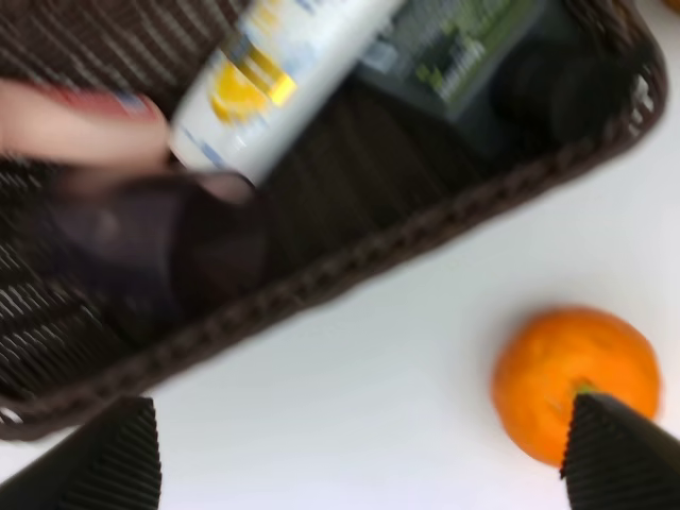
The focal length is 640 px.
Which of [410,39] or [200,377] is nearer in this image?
[410,39]

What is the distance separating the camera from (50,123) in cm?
28.3

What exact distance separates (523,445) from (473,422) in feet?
0.124

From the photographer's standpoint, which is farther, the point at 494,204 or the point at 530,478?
the point at 530,478

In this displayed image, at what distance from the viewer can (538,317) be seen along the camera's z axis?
320 mm

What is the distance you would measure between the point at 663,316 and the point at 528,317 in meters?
0.063

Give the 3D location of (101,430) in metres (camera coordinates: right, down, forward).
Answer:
(-0.036, 0.027, 0.098)

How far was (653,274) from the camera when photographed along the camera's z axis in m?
0.319

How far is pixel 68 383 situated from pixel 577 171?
0.225 m

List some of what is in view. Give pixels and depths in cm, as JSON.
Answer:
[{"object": "orange", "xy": [575, 377], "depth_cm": 27.3}]

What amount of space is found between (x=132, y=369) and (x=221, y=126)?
119 millimetres

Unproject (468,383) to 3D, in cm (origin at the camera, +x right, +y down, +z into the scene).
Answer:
(6.4, 6.5, 32.3)

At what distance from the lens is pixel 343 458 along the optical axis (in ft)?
1.064

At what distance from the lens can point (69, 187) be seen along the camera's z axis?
294mm

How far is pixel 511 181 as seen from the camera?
0.237m

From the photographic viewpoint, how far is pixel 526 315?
32.4 centimetres

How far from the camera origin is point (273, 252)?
335 mm

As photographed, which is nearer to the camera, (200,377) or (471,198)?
(471,198)
